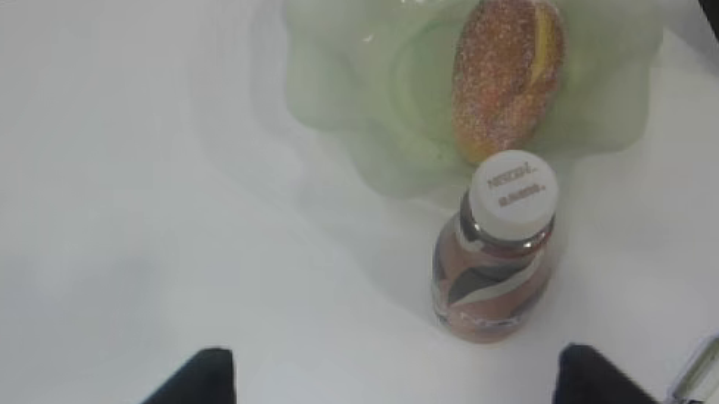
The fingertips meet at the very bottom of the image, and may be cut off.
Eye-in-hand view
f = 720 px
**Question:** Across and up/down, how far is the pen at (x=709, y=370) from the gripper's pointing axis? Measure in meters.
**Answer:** Right: 0.170 meters, then down: 0.147 meters

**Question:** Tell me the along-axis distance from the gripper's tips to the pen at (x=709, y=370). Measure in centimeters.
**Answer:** 23.0 centimeters

